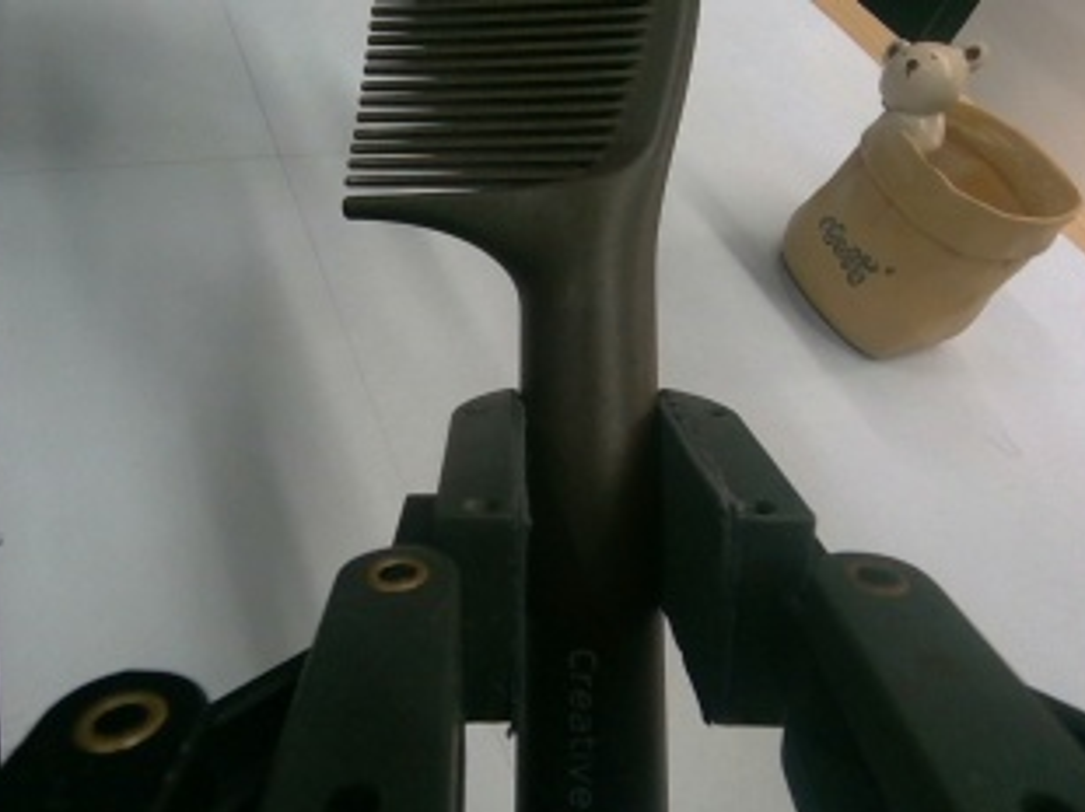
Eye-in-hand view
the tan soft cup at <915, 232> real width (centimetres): 10.0
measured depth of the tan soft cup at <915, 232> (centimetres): 27.4
